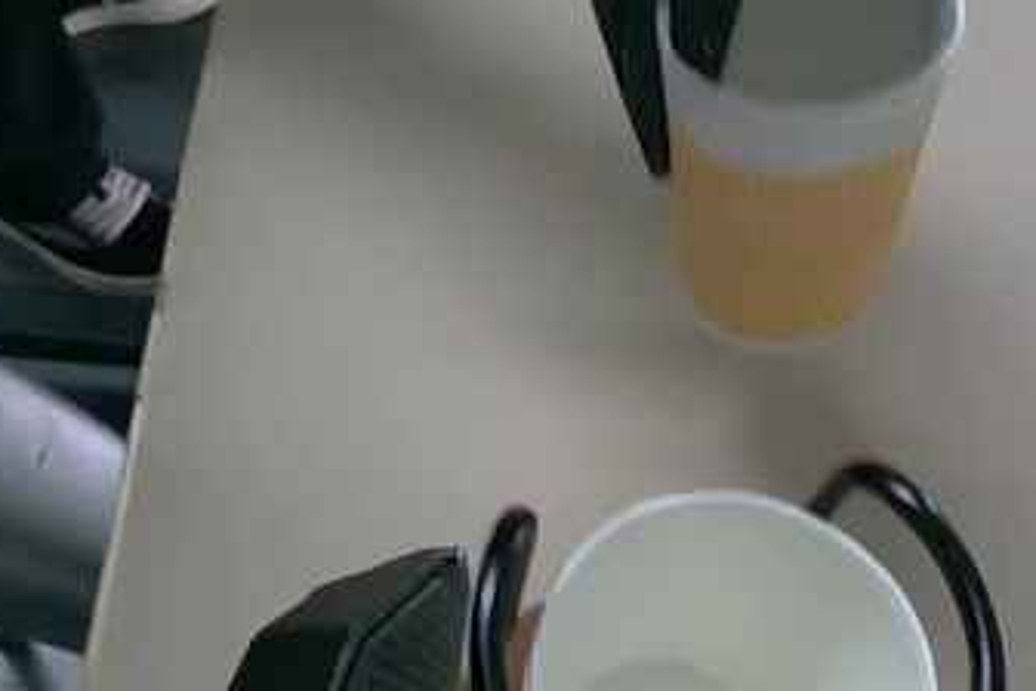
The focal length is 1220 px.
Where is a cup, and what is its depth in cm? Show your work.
Position in the image: (800, 143)
Endpoints: (666, 82), (916, 160)
Size in the image = sqrt((916 - 666)**2 + (160 - 82)**2) = 262 px
Real size ~ 6.3 cm
Distance from the camera = focal length * real size / size in the image = 1220 * 6.3 / 262 = 29.3 cm
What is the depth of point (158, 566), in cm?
30.7
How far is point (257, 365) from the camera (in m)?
0.34
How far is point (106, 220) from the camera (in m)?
1.09
